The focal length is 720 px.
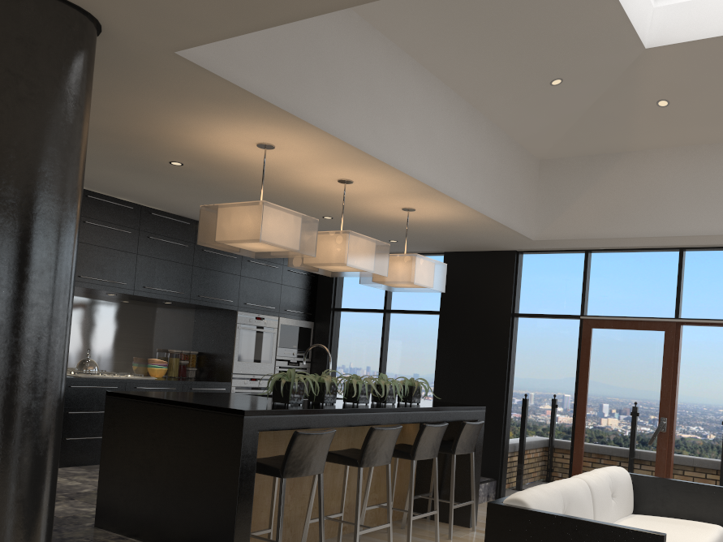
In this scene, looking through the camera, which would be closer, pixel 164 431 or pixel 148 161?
pixel 164 431

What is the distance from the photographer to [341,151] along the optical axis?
4788 mm

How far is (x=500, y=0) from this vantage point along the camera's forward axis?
480 centimetres

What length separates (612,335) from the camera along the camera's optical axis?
7.19 meters

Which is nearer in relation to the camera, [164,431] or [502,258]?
[164,431]

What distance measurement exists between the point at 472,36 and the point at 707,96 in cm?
221

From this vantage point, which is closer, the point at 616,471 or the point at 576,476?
the point at 576,476

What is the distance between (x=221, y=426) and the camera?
12.6ft

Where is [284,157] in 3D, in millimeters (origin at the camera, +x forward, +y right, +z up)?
(5055, -531, 773)

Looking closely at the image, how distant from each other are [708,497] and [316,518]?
2.63 metres

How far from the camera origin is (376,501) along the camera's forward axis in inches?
232

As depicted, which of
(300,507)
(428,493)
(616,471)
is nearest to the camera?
(616,471)

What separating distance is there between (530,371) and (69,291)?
565 cm

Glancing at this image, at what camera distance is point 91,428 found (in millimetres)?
6530

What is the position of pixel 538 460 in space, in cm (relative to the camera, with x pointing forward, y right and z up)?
(748, 189, -202)

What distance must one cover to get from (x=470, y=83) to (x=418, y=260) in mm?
1417

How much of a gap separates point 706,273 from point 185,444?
17.3 ft

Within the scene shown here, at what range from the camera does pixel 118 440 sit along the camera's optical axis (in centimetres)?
431

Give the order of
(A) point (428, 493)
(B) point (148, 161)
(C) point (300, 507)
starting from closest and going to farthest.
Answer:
(C) point (300, 507)
(B) point (148, 161)
(A) point (428, 493)

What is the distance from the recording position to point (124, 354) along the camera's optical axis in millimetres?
7687

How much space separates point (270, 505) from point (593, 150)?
454 centimetres

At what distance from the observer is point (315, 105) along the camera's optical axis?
4335 mm

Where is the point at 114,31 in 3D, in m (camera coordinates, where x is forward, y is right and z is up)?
(3.29, -1.09, 1.04)
